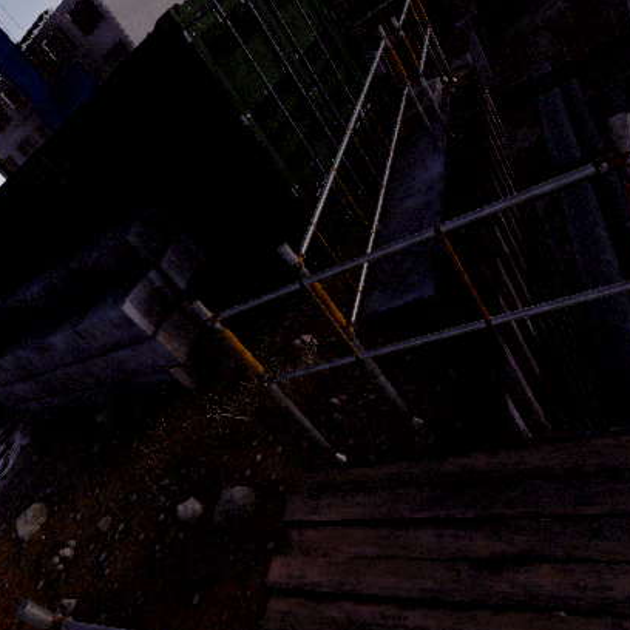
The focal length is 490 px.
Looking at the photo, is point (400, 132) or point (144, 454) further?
point (400, 132)

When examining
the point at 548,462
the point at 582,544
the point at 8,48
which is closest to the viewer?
the point at 582,544

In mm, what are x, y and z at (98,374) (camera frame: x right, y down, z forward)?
(-2393, 665, 5129)

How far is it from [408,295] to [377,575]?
7.16ft

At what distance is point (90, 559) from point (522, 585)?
128 inches

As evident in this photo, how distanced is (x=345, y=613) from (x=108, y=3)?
4831cm

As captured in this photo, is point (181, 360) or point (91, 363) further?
point (91, 363)

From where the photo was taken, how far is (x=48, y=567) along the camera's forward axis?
396cm

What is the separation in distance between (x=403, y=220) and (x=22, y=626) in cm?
484

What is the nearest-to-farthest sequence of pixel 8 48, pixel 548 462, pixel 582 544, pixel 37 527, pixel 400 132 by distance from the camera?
pixel 582 544, pixel 548 462, pixel 37 527, pixel 400 132, pixel 8 48

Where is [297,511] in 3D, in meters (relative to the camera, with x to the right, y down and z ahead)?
(-0.12, 1.20, 2.94)

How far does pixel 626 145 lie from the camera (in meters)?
1.61

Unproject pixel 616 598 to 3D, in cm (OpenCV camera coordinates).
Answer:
(108, 104, 191)

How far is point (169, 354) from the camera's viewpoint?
442 cm

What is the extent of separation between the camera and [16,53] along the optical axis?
40.1 metres

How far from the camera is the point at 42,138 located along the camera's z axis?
158ft

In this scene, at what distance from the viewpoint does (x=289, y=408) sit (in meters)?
2.85

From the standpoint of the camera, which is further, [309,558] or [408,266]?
[408,266]

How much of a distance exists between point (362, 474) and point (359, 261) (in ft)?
4.78

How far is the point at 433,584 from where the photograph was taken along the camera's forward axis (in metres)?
2.25

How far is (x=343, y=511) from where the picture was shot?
278 centimetres

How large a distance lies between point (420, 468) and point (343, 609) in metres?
0.82

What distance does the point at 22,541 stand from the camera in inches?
172
